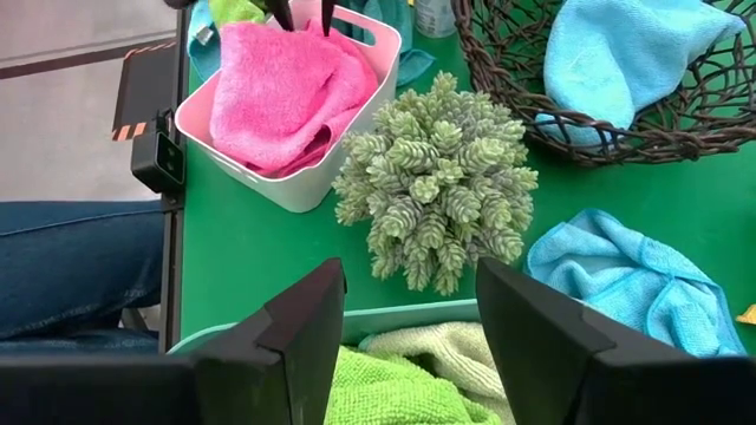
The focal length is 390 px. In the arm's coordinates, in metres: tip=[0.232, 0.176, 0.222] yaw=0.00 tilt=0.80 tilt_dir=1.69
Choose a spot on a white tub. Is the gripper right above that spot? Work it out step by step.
White tub: pixel (273, 177)
Spot straight below the gripper: (422, 333)
Error right in the image ≈ -0.123 m
Error up in the image ≈ 0.138 m
Image right, in the arm's axes = (cos(yaw), sin(yaw)) = (cos(0.00), sin(0.00)) = (1.000, 0.000)
Image up, in the arm's axes = (-sin(yaw), cos(yaw)) = (0.000, 1.000)
Move = error right · image right + error up · image up = -0.123 · (1.000, 0.000) + 0.138 · (0.000, 1.000) = (-0.123, 0.138) m
Goal = tip + move = (0.232, 0.176) + (-0.123, 0.138) = (0.109, 0.314) m
Length of the move = √((-0.123)² + 0.138²) = 0.185 m
Lined up (within 0.02 m)? 0.185 ≥ 0.02, so no
